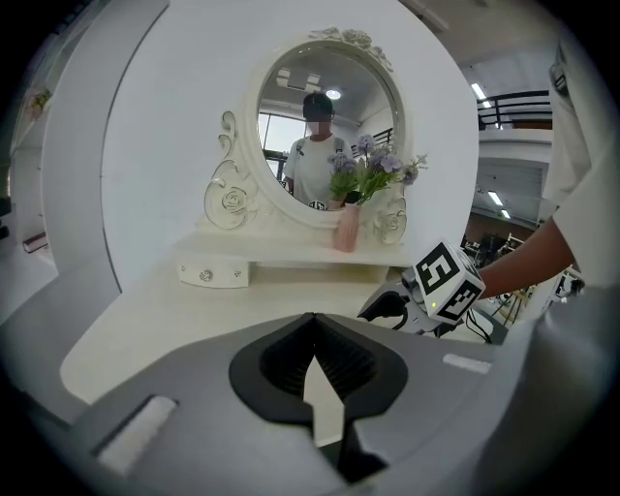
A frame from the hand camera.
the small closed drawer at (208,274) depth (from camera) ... 27.5 cm.
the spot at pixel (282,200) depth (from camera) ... 37.5 cm.
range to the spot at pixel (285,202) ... 37.9 cm.
